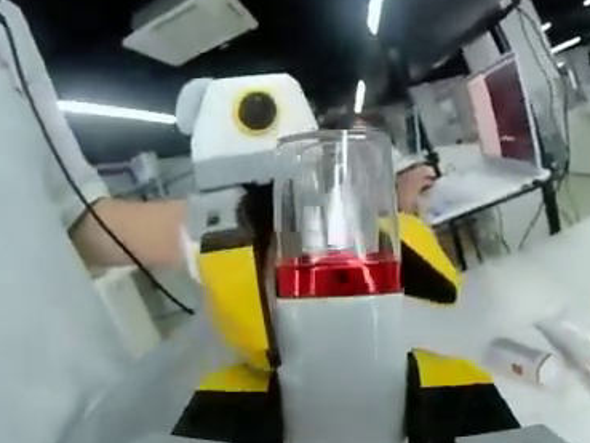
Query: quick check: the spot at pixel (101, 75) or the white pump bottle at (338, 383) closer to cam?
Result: The white pump bottle at (338, 383) is nearer.
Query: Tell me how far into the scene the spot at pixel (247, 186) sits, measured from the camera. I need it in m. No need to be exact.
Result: It's roughly 0.20 m from the lens.
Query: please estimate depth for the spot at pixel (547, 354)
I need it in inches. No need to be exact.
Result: Depth: 10 in.
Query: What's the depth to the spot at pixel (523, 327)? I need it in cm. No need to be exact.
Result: It's about 35 cm away.
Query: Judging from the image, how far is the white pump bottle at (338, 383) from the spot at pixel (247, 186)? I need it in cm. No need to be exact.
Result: Looks like 14 cm.
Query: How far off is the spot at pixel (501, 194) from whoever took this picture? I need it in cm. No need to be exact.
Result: It's roughly 54 cm from the lens.
